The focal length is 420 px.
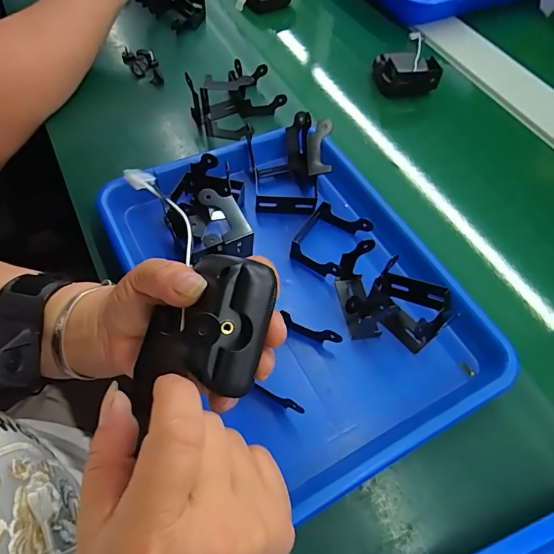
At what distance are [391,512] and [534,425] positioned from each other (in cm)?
14.1

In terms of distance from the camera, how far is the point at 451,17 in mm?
675

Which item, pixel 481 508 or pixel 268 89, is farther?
pixel 268 89

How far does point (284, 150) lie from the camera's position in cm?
46.8

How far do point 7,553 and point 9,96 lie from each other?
42.0 centimetres

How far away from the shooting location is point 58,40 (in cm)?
45.5

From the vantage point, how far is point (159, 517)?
141 mm

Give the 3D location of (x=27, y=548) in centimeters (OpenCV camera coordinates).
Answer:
(-11.9, 12.9, 20.2)

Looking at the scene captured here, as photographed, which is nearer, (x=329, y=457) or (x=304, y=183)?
(x=329, y=457)

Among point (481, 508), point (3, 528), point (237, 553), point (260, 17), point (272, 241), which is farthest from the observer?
point (260, 17)

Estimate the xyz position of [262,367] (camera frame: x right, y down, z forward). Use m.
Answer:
(-0.007, 0.044, 0.205)

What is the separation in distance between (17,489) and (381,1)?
30.94 inches

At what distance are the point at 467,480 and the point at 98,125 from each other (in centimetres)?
55.4

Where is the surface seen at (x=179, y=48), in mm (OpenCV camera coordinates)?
(-140, -329, 611)

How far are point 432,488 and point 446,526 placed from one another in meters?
0.024

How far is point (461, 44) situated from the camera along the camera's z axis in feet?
2.149

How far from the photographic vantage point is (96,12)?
0.483m

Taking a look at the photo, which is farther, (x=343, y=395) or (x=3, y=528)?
(x=343, y=395)

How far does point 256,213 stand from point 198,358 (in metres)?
0.251

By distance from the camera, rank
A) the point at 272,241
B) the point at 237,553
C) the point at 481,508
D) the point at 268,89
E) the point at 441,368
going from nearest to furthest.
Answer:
the point at 237,553, the point at 481,508, the point at 441,368, the point at 272,241, the point at 268,89

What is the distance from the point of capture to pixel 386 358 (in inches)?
13.89

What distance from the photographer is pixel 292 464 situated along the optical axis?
301 mm

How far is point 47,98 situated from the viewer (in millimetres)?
461
